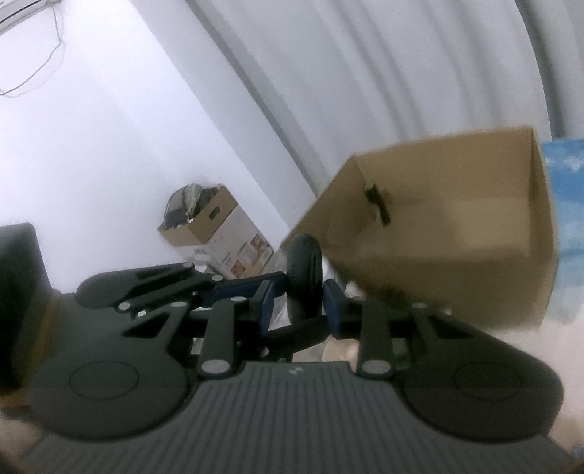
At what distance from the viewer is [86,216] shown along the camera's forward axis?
46.00 inches

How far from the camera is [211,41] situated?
41.53 inches

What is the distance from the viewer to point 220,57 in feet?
3.592

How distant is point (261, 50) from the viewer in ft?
3.494

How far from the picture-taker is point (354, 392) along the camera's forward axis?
4.9cm

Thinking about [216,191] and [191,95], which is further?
[216,191]

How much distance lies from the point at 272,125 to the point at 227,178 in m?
0.364

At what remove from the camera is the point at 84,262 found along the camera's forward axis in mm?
1152

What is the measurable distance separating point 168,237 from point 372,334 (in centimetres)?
152.3

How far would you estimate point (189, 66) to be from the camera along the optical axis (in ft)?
3.207

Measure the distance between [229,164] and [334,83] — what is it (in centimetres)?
60.6

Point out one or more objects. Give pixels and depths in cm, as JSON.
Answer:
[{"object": "plain white wall", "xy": [110, 146], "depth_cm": 125.3}]

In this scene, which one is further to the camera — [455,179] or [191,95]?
[191,95]

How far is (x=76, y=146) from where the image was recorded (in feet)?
3.617

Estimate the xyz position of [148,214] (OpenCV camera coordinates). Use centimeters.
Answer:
(-85.9, -5.3, 144.3)

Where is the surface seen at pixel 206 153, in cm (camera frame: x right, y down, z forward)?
(-42.1, -34.1, 124.0)

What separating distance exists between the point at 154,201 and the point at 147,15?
3.485 ft
